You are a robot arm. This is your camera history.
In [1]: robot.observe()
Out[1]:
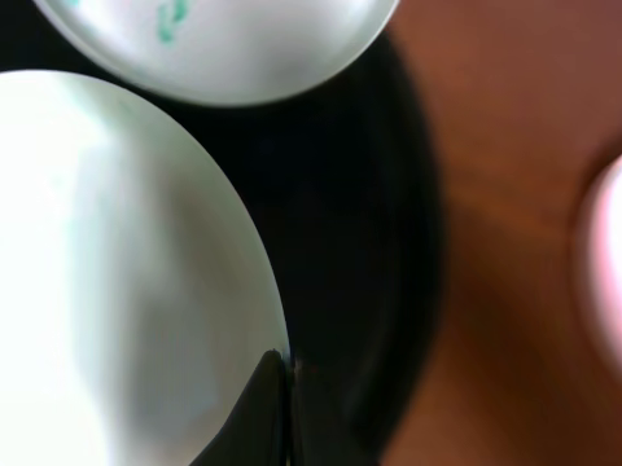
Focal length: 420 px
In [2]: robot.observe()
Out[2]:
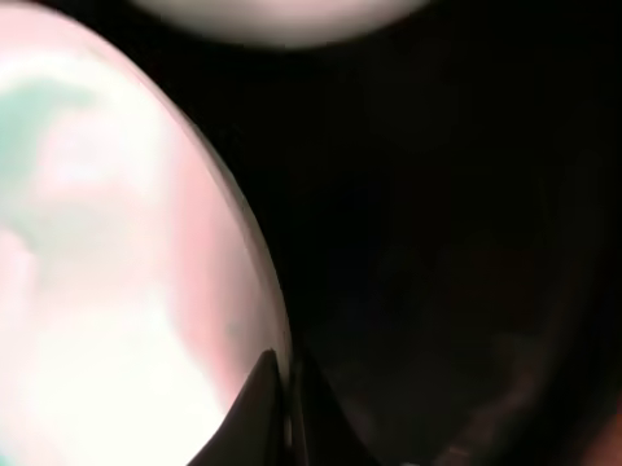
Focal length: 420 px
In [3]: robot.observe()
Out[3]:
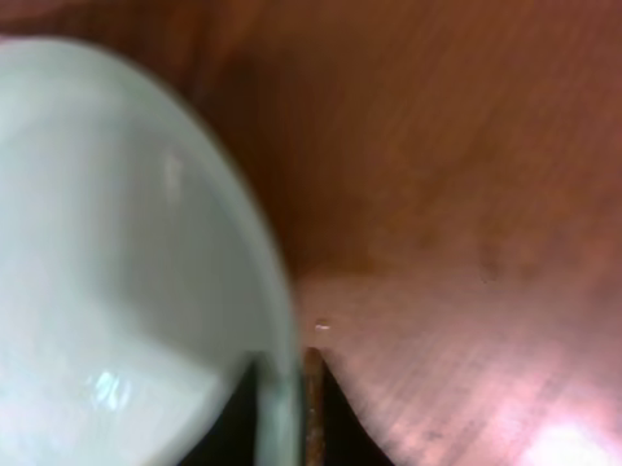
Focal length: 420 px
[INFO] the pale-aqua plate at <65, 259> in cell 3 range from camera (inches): 6.0
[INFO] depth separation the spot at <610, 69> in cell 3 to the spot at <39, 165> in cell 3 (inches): 0.8
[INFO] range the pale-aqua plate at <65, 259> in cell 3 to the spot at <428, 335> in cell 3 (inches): 5.2
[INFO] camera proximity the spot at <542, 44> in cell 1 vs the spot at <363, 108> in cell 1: spot at <363, 108> in cell 1
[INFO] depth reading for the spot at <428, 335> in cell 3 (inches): 5.6
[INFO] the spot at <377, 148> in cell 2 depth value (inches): 6.0
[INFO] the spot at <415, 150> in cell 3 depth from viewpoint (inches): 5.4
